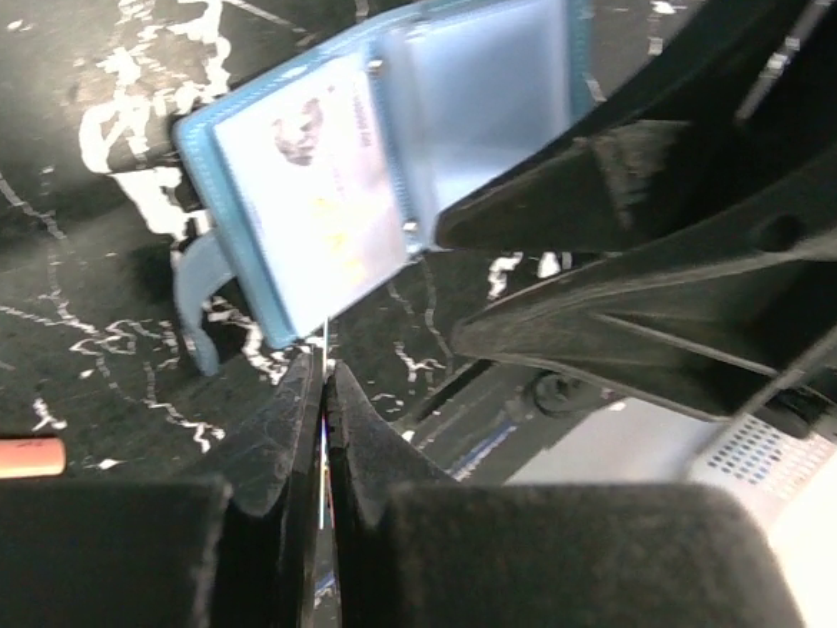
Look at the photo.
gripper opening for the card holder near (481, 100): 3.2 in
